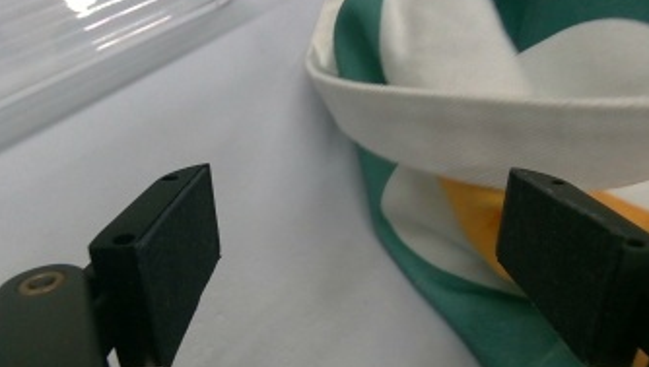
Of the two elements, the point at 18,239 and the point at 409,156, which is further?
the point at 18,239

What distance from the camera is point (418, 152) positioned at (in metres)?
0.129

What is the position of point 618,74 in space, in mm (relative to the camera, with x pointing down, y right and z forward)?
(-41, 112, 159)

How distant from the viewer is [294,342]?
0.510 ft

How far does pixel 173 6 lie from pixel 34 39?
0.069m

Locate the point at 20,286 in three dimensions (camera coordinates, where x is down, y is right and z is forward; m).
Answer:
(0.017, -0.050, 0.069)

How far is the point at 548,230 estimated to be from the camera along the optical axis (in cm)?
8.7

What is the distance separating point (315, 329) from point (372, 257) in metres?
0.038

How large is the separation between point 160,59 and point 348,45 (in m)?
0.099

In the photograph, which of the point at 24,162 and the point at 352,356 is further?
the point at 24,162

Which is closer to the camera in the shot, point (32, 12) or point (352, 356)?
point (352, 356)

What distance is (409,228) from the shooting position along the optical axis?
0.166 m

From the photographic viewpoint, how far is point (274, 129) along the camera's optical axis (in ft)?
0.657

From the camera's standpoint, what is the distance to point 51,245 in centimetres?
16.2

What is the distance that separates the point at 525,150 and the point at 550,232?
0.067 ft

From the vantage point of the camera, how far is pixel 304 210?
0.597 feet

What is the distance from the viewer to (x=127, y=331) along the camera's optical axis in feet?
0.245

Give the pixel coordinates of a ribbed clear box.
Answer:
[43,37]
